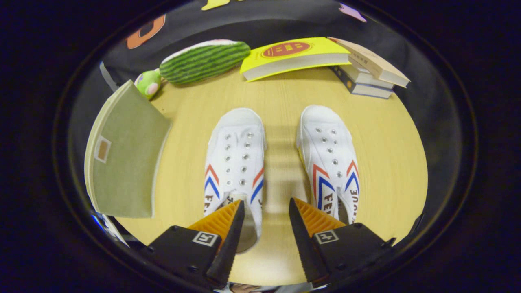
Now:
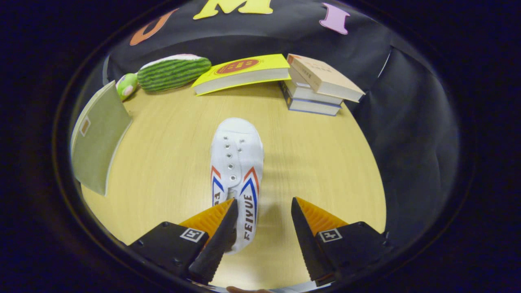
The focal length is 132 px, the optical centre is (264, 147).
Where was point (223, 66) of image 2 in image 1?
[266, 48]
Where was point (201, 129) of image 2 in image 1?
[275, 119]
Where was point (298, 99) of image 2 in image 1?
[360, 83]
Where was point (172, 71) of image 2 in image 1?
[210, 58]
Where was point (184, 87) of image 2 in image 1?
[225, 74]
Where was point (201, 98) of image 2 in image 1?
[255, 84]
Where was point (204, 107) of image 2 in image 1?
[266, 93]
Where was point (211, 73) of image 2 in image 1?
[257, 57]
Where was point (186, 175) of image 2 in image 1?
[277, 175]
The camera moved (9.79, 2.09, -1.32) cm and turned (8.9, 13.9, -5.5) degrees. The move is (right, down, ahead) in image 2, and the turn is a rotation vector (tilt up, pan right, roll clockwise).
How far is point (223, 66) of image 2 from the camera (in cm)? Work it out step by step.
Match in image 1: (266, 48)
Lens distortion: too large to triangulate
Estimated depth ≈ 33.1 cm
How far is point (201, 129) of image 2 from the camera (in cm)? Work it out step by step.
Match in image 1: (275, 119)
Lens distortion: too large to triangulate
Estimated depth ≈ 24.7 cm
